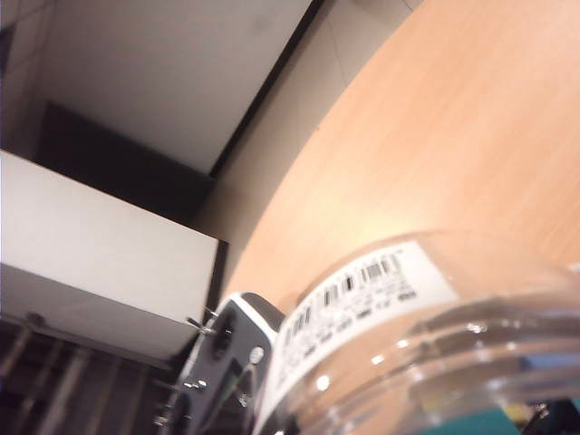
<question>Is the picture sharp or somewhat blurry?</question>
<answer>The picture is somewhat blurry, with soft details.</answer>
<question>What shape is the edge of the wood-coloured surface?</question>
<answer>The edge of the wood-coloured surface is curved.</answer>
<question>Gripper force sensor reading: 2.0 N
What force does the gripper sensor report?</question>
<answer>2.0 N</answer>
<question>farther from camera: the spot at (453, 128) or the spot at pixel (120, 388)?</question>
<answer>The spot at pixel (120, 388).</answer>
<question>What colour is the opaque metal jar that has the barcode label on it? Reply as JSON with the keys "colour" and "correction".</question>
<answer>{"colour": null, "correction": "The item with the barcode label is clear and see-through, not opaque metal."}</answer>
